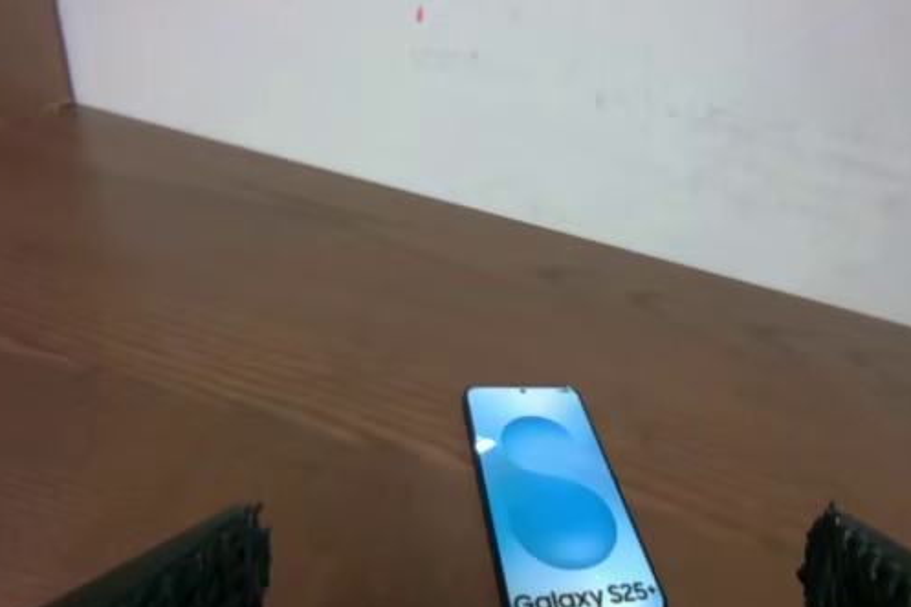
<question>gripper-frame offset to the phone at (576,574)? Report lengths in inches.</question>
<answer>right by 0.6 in, down by 5.8 in, forward by 4.9 in</answer>
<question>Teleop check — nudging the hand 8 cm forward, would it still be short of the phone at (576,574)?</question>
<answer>yes</answer>
